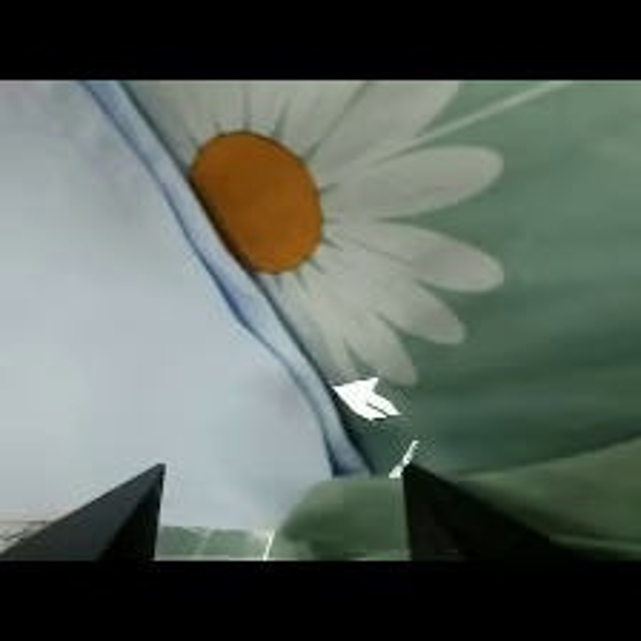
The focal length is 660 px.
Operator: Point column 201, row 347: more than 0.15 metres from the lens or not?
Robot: Yes
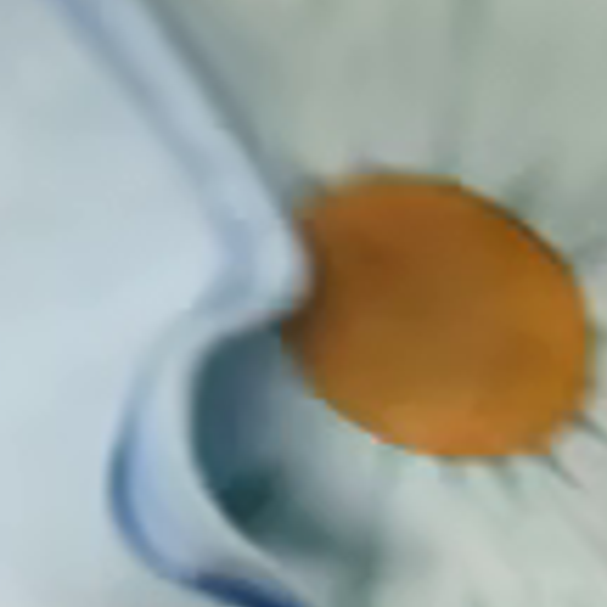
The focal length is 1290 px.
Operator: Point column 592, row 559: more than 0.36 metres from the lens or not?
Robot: No
